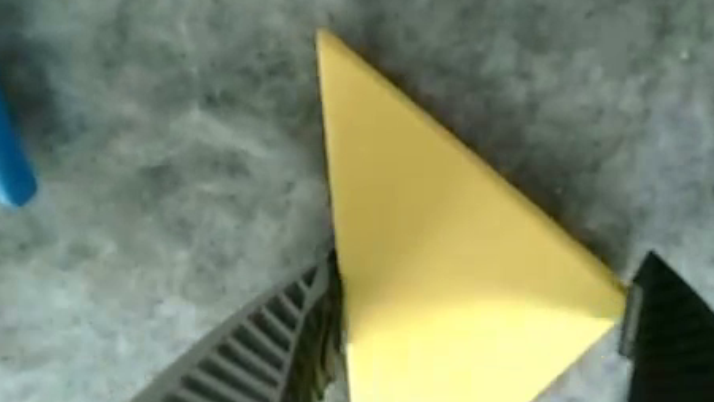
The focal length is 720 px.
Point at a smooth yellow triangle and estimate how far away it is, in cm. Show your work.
Pixel: (475, 301)
Edge pixels: (344, 288), (601, 264)
Size in the image = sqrt((601 - 344)^2 + (288 - 264)^2) = 258 px
Actual size ≈ 4.0 cm
Depth = focal length * actual size / size in the image = 720 * 4.0 / 258 = 11.2 cm
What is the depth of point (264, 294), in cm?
10.6
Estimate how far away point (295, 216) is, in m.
0.112
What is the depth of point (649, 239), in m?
0.120
